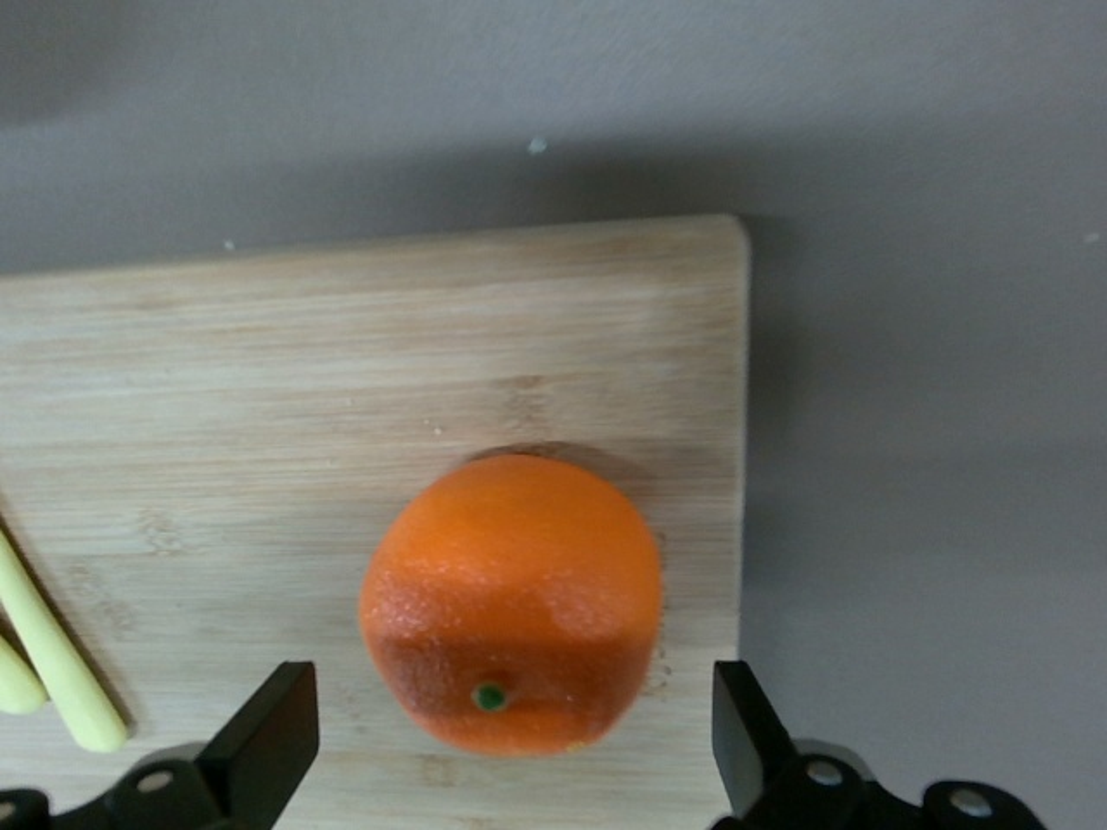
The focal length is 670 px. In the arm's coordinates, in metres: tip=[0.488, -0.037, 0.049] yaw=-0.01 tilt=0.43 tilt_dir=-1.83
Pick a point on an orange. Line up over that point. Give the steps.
Orange: at (512, 587)
Where the gripper would land: (517, 676)
Offset right in the picture ≈ 0.002 m
Offset up in the picture ≈ 0.035 m
Picture right, in the arm's axes = (cos(yaw), sin(yaw)) = (cos(-0.01), sin(-0.01)) = (1.000, -0.010)
Picture up, in the arm's axes = (-sin(yaw), cos(yaw)) = (0.010, 1.000)
Move = offset right · picture right + offset up · picture up = 0.002 · (1.000, -0.010) + 0.035 · (0.010, 1.000) = (0.002, 0.035) m
New position = tip + move = (0.488, -0.037) + (0.002, 0.035) = (0.490, -0.002) m
Length of the move = √(0.002² + 0.035²) = 0.035 m
Lined up to begin with (within 0.02 m)? 0.035 ≥ 0.02, so no
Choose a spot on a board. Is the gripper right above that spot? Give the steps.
Board: at (220, 424)
Where the gripper would land: (517, 676)
Offset right in the picture ≈ -0.089 m
Offset up in the picture ≈ 0.044 m
Picture right, in the arm's axes = (cos(yaw), sin(yaw)) = (cos(-0.01), sin(-0.01)) = (1.000, -0.010)
Picture up, in the arm's axes = (-sin(yaw), cos(yaw)) = (0.010, 1.000)
Move = offset right · picture right + offset up · picture up = -0.089 · (1.000, -0.010) + 0.044 · (0.010, 1.000) = (-0.089, 0.045) m
New position = tip + move = (0.488, -0.037) + (-0.089, 0.045) = (0.399, 0.008) m
Length of the move = √((-0.089)² + 0.045²) = 0.100 m
Lined up (within 0.02 m)? 0.100 ≥ 0.02, so no
